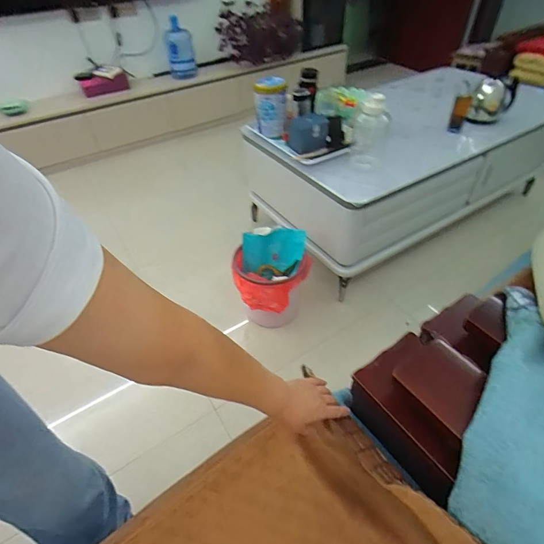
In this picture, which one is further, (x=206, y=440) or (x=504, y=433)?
(x=206, y=440)

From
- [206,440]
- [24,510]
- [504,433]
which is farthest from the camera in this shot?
[206,440]

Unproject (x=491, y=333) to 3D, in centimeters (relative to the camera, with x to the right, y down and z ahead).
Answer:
(39.2, 11.0, 61.4)

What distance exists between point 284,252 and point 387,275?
620mm

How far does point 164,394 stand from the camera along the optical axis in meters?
1.173

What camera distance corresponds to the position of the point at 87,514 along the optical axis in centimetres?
62.3

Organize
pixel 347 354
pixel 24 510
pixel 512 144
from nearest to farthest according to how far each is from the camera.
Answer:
pixel 24 510 < pixel 347 354 < pixel 512 144

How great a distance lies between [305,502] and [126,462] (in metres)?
0.730

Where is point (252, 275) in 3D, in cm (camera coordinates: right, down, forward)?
(-6.9, 1.3, 122.5)

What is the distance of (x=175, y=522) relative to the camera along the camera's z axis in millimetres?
563

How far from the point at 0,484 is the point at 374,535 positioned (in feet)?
1.876

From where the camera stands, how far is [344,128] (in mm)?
1439

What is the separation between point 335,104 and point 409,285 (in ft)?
3.503

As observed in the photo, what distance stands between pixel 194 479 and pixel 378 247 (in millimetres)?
1104

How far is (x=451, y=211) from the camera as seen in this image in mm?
1605

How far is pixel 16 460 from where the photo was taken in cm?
50.6

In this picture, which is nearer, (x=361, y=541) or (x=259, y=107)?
(x=361, y=541)

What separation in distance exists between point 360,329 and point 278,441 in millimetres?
896

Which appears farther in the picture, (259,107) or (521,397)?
(259,107)

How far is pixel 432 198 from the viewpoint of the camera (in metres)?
1.419

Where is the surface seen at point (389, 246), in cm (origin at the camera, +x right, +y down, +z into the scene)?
(49.0, -10.5, 143.7)

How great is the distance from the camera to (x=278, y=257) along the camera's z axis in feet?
4.560

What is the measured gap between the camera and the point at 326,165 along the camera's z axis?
1.348 metres
